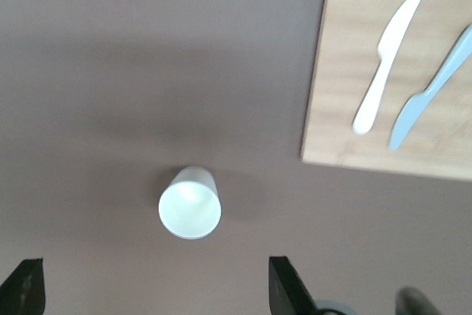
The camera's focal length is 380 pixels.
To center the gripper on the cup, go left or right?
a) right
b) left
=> a
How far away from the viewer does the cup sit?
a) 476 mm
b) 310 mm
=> a
